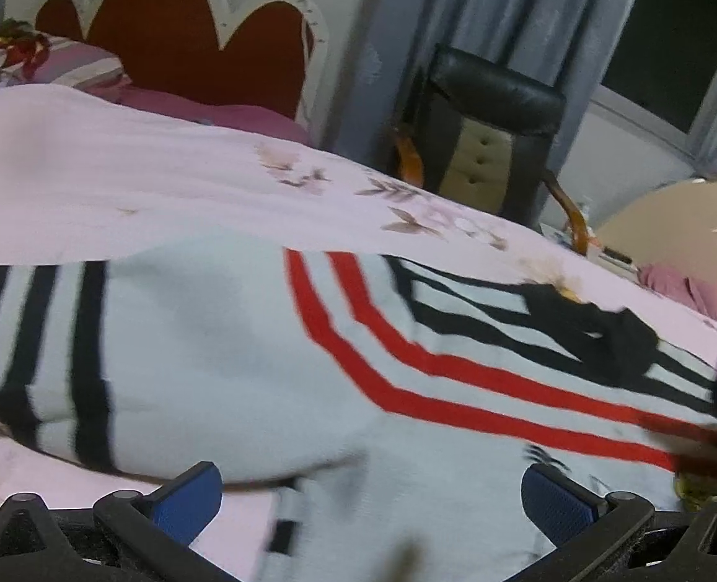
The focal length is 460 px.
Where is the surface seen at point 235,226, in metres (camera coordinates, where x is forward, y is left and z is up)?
(0.361, 0.097, 0.053)

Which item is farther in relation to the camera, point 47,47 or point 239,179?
point 47,47

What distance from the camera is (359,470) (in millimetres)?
198

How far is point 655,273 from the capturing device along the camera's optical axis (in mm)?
1553

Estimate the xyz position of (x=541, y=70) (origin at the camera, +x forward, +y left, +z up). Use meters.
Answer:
(1.316, -0.576, 0.739)

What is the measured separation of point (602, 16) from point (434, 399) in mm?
1518

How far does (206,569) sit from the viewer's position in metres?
0.065

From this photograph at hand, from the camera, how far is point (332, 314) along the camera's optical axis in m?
0.287

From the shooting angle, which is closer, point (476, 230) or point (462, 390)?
point (462, 390)

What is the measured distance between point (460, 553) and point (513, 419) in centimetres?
10.0

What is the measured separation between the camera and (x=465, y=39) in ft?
4.253

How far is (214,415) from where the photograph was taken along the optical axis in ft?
0.616

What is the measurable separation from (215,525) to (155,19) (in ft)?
5.954

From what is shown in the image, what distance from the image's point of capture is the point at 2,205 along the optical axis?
0.297 m

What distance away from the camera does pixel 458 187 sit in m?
1.360

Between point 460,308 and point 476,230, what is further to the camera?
point 476,230

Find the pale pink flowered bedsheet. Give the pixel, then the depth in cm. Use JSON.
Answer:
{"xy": [63, 176], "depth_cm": 35.4}

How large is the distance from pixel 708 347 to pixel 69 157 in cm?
73.7
